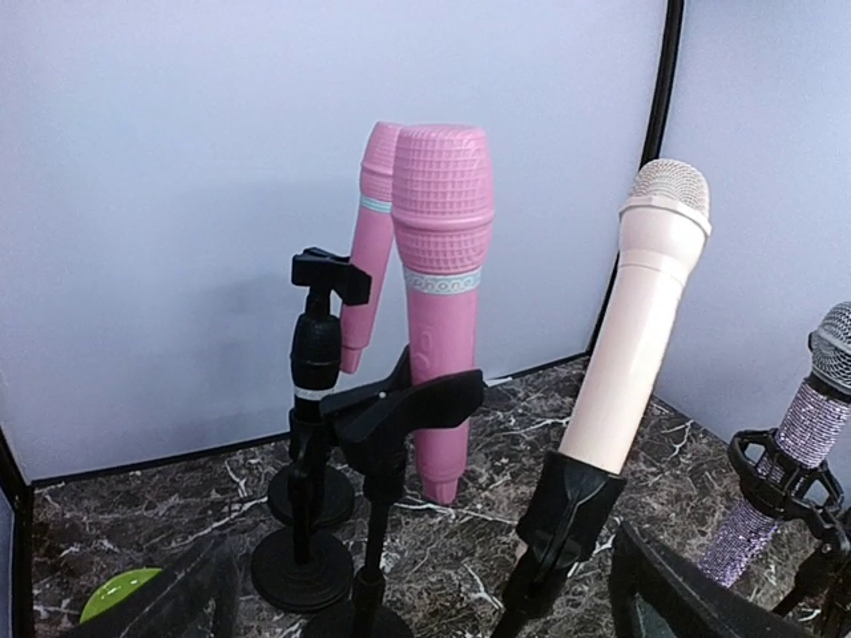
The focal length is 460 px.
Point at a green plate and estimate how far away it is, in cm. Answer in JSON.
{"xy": [125, 581], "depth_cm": 34.9}
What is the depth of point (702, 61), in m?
0.726
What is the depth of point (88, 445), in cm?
48.7
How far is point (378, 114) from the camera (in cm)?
53.2
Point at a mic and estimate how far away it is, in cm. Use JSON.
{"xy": [374, 231], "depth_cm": 36.3}
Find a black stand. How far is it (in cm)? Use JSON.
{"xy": [302, 568], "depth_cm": 42.0}
